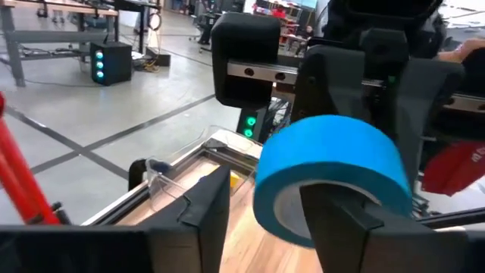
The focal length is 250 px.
Using the gripper's own axes, the move from the fingertips to the blue roll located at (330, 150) is 0.018 m right, 0.025 m up and 0.023 m back.
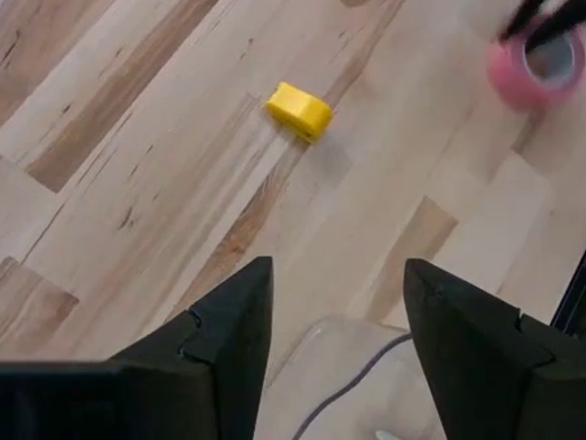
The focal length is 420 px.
Using the gripper's own axes, the move from the fingertips to the tape is 0.149 m right, 0.040 m up and 0.199 m forward.
